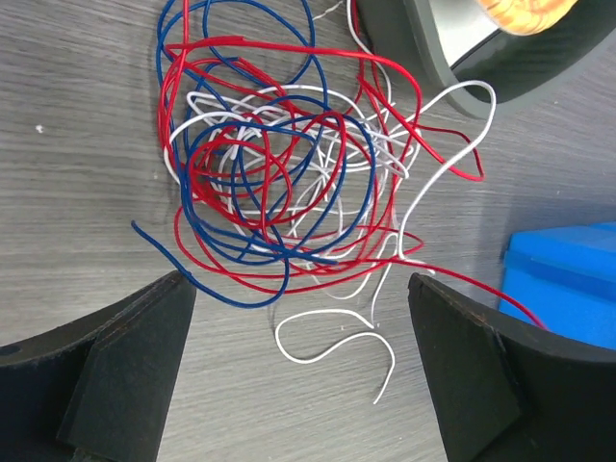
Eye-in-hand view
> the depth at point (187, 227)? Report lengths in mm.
197 mm.
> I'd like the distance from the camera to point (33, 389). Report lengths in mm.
60 mm.
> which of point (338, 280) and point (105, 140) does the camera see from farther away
Point (338, 280).
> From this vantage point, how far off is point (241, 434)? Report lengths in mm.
242 mm.
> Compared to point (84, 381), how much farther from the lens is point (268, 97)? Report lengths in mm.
125 mm.
